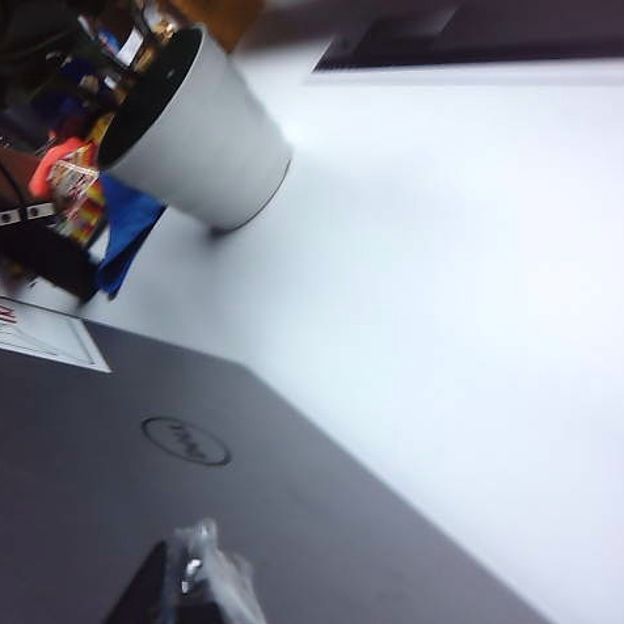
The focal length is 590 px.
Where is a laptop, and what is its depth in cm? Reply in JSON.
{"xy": [45, 445], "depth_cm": 19.2}
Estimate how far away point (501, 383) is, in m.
0.294
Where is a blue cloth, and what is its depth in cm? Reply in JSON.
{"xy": [135, 210], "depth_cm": 81.2}
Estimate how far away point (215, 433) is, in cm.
27.0
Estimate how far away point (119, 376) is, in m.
0.291
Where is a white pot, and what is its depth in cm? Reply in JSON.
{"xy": [207, 154], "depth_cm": 50.8}
